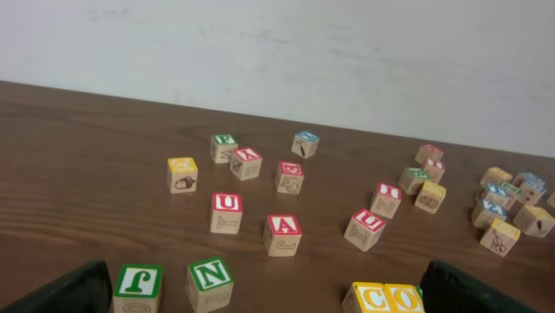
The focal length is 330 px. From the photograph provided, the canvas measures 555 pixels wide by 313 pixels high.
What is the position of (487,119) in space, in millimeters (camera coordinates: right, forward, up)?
(449, 715, 78)

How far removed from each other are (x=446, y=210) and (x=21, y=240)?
513 millimetres

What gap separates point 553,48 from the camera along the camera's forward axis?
0.653 meters

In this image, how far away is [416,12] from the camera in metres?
0.579

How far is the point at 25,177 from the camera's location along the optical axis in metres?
0.345

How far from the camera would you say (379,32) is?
0.586m

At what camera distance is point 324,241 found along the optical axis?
14.34 inches

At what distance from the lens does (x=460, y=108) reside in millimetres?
691

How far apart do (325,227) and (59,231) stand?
0.277 m

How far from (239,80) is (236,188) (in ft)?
0.835

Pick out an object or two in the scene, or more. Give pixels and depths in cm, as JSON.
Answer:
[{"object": "scattered cubes", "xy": [284, 234], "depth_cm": 31.4}]

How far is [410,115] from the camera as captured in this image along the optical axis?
683 mm

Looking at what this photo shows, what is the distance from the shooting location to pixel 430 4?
57.6 cm

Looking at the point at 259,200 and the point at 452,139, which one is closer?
the point at 259,200

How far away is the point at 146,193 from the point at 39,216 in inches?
4.12

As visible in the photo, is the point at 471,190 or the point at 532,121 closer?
the point at 471,190

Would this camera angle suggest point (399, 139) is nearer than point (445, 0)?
No

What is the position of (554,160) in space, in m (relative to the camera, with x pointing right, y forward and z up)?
(0.641, 0.776, -0.009)
